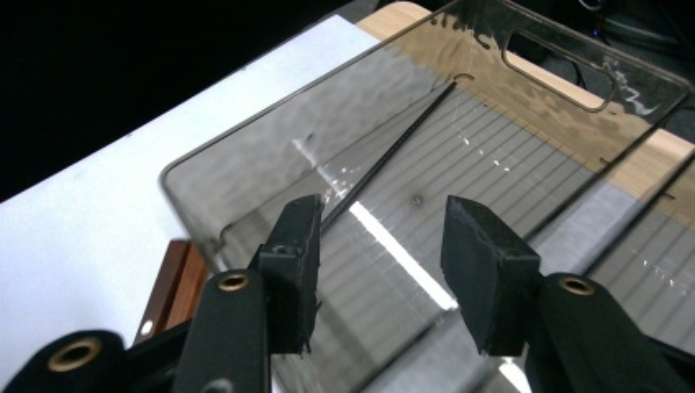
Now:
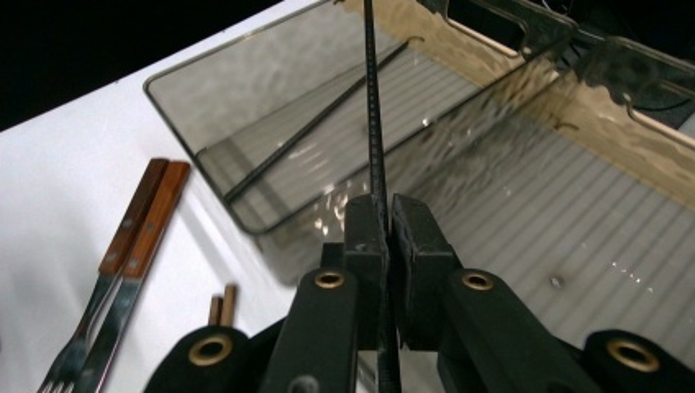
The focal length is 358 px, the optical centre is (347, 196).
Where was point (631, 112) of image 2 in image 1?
out of view
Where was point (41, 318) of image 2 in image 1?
out of view
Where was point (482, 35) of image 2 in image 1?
[551, 80]
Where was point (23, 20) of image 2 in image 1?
[27, 70]
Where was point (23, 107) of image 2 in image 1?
[31, 163]
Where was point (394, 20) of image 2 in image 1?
[442, 59]
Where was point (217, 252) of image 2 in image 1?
hidden
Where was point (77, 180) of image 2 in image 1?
[90, 263]
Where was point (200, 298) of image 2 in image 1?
out of view
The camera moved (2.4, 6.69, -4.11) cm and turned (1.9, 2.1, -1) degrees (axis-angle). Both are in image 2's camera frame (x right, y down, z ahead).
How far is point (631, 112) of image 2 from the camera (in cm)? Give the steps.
In image 1: out of view, so can't triangulate
Depth ≈ 24.8 cm
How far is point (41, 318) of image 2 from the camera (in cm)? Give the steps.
In image 1: out of view, so can't triangulate
Depth ≈ 22.9 cm
